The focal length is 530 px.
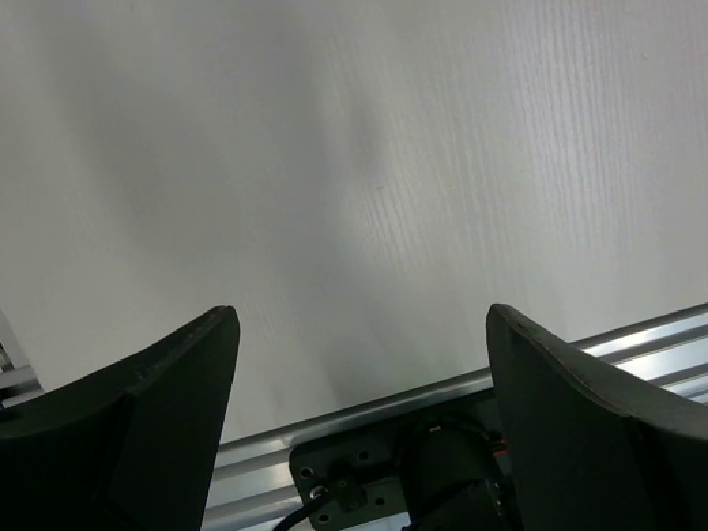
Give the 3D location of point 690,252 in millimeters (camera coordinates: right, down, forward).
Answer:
(215, -8, 335)

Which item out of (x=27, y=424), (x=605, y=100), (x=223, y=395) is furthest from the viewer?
(x=605, y=100)

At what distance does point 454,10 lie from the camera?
10.83 inches

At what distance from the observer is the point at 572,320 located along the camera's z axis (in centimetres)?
34.4

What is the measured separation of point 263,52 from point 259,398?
0.683ft

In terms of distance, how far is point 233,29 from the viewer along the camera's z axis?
27.0 cm

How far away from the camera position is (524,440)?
0.12 m

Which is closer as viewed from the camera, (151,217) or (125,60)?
(125,60)

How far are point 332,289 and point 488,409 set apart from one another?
5.31 inches

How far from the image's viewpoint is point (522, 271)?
1.079 ft

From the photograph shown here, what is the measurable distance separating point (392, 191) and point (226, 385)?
0.19 meters

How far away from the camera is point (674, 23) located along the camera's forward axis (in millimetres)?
286

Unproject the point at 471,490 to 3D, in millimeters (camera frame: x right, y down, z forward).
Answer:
(57, 110, 261)

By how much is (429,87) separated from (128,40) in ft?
0.52

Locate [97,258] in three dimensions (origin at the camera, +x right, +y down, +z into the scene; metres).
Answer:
(-0.147, -0.004, 0.304)

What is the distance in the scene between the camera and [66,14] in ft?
0.86

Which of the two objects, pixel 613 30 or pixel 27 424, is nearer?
pixel 27 424

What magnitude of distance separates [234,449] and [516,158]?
0.842ft

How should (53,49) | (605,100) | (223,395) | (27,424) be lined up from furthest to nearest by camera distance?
(605,100) > (53,49) > (223,395) > (27,424)

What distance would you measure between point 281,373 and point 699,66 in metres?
0.31

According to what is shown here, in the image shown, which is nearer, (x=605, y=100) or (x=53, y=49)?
(x=53, y=49)

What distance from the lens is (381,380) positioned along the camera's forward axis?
346 mm

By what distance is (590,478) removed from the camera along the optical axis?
0.268 ft
